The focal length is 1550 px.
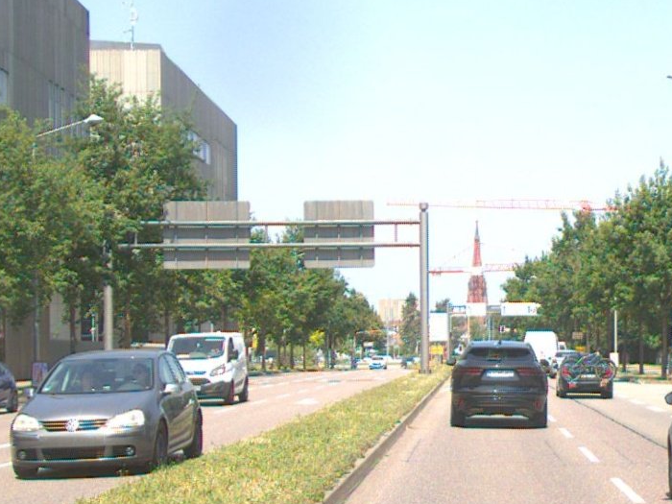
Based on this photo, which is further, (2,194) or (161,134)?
(161,134)

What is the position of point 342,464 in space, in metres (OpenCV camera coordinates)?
(0.07, 2.21, 17.02)

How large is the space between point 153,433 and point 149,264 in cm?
5898

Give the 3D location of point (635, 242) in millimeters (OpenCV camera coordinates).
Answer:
(13882, -472, 71238)

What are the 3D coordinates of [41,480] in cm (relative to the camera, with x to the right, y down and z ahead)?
(-335, 251, 1823)

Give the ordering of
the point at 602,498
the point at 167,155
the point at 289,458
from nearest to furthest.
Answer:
the point at 602,498, the point at 289,458, the point at 167,155

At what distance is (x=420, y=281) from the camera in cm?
7277

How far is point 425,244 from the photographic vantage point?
2866 inches

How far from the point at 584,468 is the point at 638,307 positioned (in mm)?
58553

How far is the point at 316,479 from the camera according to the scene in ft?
49.5

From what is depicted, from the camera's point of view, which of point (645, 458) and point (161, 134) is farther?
point (161, 134)

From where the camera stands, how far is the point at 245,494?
13.4m

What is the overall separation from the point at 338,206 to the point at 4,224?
21988 millimetres

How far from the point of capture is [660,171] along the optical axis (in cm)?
7392

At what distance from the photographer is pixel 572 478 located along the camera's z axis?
18295 millimetres

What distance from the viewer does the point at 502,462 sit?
68.8ft

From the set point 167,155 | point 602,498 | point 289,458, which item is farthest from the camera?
point 167,155

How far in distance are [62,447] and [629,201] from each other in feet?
190

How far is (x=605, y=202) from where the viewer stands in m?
74.2

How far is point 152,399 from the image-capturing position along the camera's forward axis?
63.2 feet

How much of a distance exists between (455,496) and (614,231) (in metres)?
59.4

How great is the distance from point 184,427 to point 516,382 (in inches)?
413

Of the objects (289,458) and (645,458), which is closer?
(289,458)
